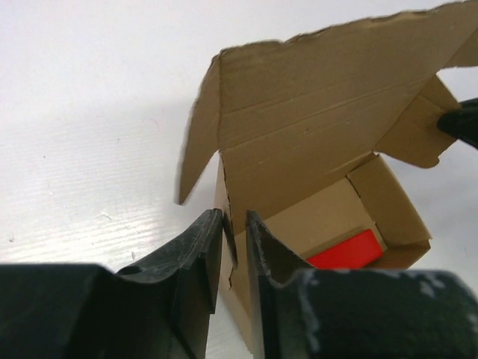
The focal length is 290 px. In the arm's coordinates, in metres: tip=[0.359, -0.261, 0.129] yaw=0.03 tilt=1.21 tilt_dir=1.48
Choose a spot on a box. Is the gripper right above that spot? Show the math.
Box: at (314, 127)
Spot straight below the gripper: (194, 234)
Offset right in the image ≈ 0.045 m
Offset up in the image ≈ 0.049 m
Image right, in the arm's axes = (cos(yaw), sin(yaw)) = (cos(0.03), sin(0.03)) = (1.000, 0.030)
Image up, in the arm's axes = (-sin(yaw), cos(yaw)) = (-0.030, 1.000)
Move = offset right · image right + offset up · image up = 0.045 · (1.000, 0.030) + 0.049 · (-0.030, 1.000) = (0.044, 0.050) m
Target = tip + move = (0.359, -0.261) + (0.044, 0.050) = (0.403, -0.211) m
Distance to move = √(0.044² + 0.050²) = 0.067 m
Lined up (within 0.02 m)? 0.067 ≥ 0.02, so no
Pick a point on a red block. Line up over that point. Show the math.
Red block: at (347, 250)
Spot straight below the gripper: (194, 234)
Offset right in the image ≈ 0.152 m
Offset up in the image ≈ -0.012 m
Image right, in the arm's axes = (cos(yaw), sin(yaw)) = (cos(0.03), sin(0.03)) = (1.000, 0.030)
Image up, in the arm's axes = (-sin(yaw), cos(yaw)) = (-0.030, 1.000)
Move = offset right · image right + offset up · image up = 0.152 · (1.000, 0.030) + (-0.012) · (-0.030, 1.000) = (0.152, -0.007) m
Target = tip + move = (0.359, -0.261) + (0.152, -0.007) = (0.511, -0.268) m
Distance to move = √(0.152² + (-0.007)²) = 0.152 m
Lined up before the move (within 0.02 m)? 0.152 ≥ 0.02, so no
